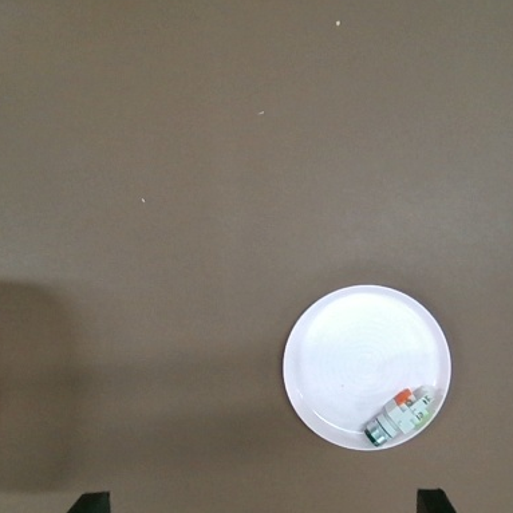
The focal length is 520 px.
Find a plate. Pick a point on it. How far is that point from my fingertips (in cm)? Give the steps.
Where the fingertips would meet: pixel (264, 500), depth ≈ 16.4 cm
Plate: pixel (366, 343), depth ≈ 58.4 cm
Forward = object depth - fingertip depth = 58.4 - 16.4 = 42.0 cm
Right of the fingertips ≈ 8.6 cm
Down from the fingertips ≈ -2.4 cm
Total distance = sqrt(forward^2 + right^2 + down^2) = sqrt(42.0^2 + 8.6^2 + (-2.4)^2) = 42.9 cm
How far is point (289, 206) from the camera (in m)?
0.583
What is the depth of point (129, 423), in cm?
61.1
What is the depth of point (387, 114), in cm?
56.9
